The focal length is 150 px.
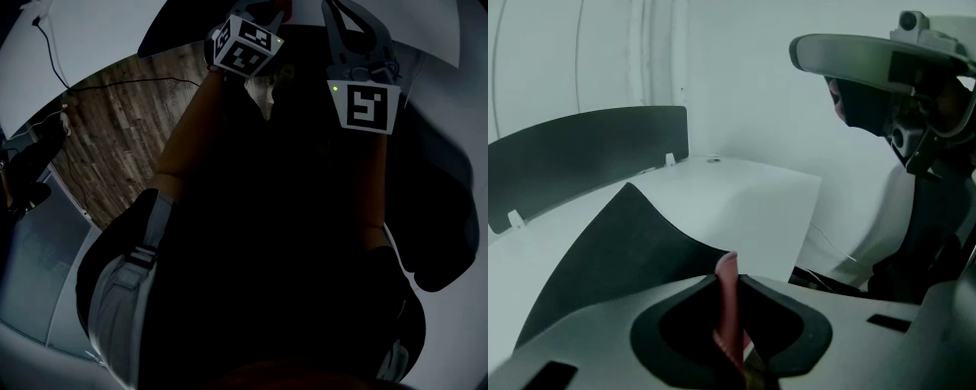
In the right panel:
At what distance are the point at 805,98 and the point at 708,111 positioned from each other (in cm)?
50.2

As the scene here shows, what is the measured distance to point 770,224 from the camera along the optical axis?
1.043 ft

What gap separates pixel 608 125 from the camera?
41.5cm

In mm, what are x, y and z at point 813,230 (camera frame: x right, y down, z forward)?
(430, 181, 713)

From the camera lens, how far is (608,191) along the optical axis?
44.0cm

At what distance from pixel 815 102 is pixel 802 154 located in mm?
232

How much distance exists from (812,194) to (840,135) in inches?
12.41

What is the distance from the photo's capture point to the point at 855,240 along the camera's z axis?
618mm

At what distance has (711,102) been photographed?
0.737 m

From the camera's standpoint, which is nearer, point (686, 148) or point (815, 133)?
point (815, 133)

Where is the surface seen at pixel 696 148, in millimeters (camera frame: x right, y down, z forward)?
(-224, -299, 907)

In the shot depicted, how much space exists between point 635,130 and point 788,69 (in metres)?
0.681

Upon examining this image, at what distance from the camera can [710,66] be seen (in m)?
0.650

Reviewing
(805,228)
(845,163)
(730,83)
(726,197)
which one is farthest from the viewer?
(730,83)

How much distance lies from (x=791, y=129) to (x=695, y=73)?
0.619m

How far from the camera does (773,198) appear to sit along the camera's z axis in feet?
1.373

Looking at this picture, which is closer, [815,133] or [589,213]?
[589,213]

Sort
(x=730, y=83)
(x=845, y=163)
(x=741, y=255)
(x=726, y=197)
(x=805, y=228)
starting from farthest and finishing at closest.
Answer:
(x=730, y=83) → (x=845, y=163) → (x=726, y=197) → (x=805, y=228) → (x=741, y=255)

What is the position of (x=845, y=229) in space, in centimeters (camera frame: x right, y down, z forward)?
(56.4, 16.6, 63.5)

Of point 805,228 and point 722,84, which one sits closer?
point 805,228

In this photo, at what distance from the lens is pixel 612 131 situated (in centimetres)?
43.4

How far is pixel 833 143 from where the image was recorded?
545mm

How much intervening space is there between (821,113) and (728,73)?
0.474 meters
